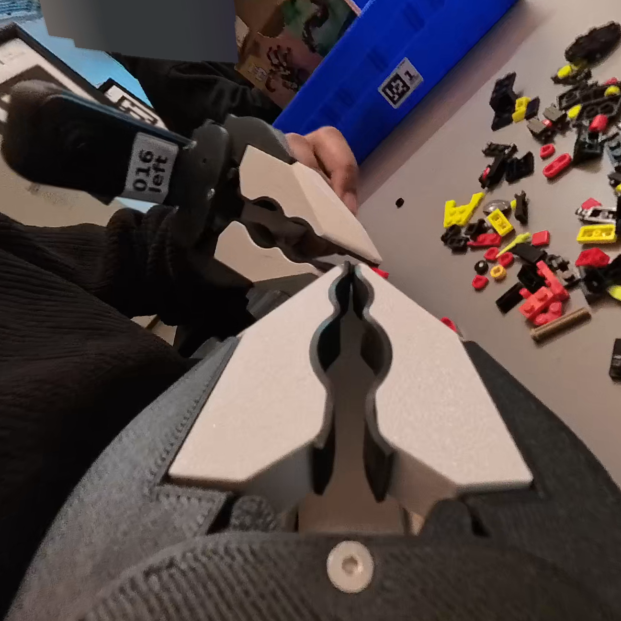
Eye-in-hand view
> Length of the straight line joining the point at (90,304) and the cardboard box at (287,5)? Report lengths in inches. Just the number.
14.6
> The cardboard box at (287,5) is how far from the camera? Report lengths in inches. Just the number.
16.4
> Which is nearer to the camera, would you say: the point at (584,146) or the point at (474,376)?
point at (474,376)
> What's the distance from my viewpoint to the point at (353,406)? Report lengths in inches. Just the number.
9.9
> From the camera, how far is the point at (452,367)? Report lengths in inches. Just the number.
3.3
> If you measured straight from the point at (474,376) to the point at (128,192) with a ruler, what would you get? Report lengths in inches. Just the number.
8.7
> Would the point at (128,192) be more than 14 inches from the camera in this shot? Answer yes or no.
No.
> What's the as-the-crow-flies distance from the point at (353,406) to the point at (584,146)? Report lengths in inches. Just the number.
7.9
